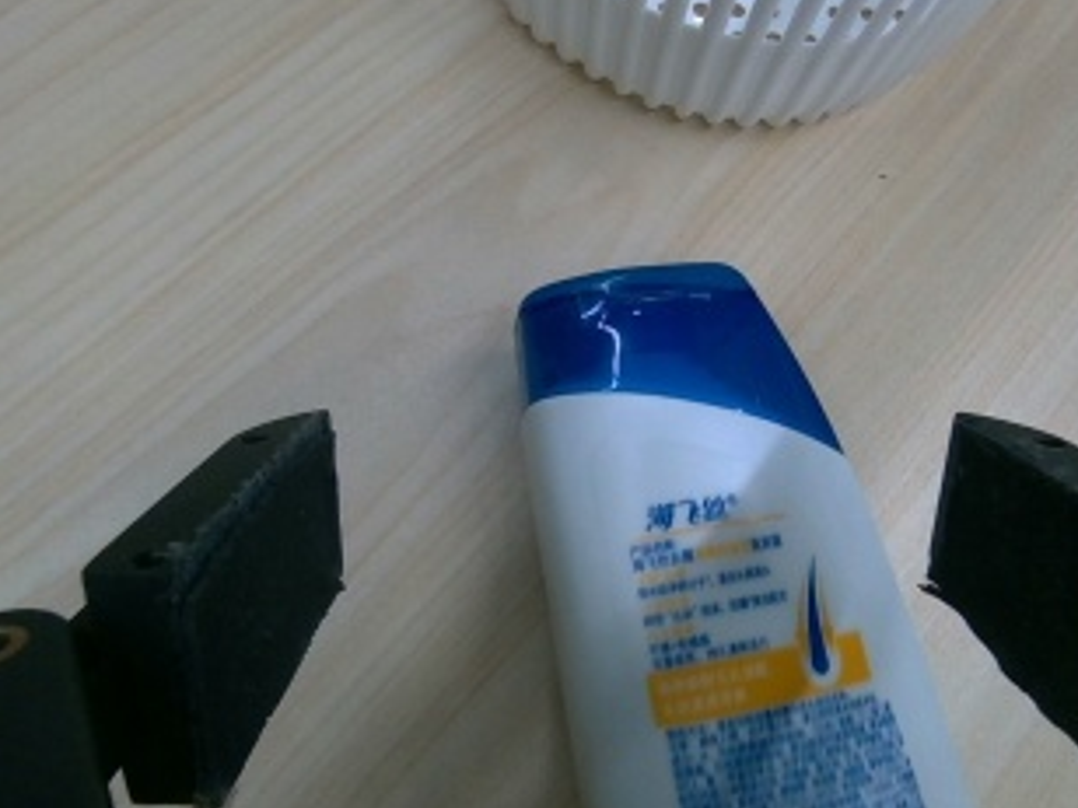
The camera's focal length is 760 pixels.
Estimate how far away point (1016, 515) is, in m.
0.08
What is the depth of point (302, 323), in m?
0.15
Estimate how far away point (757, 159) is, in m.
0.17
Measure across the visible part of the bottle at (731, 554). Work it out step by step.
True span ≈ 5.4 cm
Edges: (552, 582), (878, 532)
Span in the image = sqrt((878 - 552)^2 + (582 - 532)^2) = 330 px
